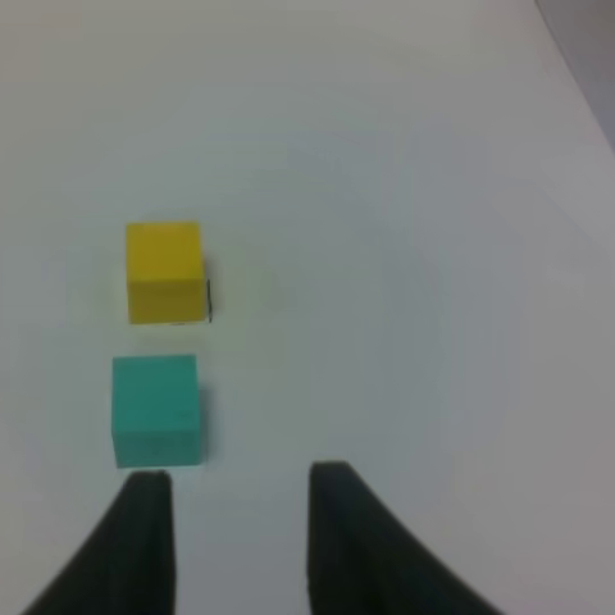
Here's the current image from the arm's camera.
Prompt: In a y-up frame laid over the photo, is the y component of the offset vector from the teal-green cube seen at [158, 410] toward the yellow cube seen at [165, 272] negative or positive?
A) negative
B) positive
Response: B) positive

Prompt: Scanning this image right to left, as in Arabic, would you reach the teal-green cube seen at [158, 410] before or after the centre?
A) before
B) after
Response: B) after

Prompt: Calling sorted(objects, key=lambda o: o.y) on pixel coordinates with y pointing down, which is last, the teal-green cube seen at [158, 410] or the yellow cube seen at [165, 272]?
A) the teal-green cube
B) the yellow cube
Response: A) the teal-green cube

